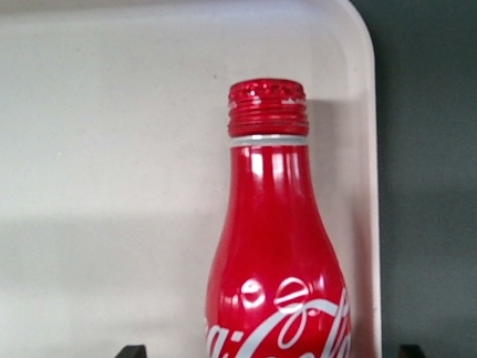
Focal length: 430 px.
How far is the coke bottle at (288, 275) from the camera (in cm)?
14.7
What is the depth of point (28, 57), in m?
0.180
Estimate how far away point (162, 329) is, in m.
0.187
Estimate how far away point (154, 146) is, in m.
0.182
